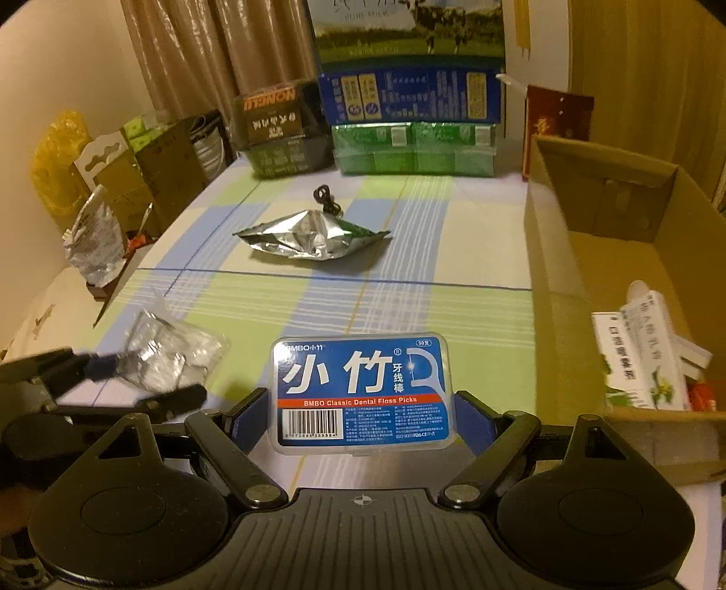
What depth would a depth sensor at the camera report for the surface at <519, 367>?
0.277 metres.

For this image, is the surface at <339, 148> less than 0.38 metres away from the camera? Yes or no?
no

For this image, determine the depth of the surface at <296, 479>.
Approximately 0.242 metres.

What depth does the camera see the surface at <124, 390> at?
Around 0.324 metres.

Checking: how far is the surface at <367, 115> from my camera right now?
Close to 0.470 metres.

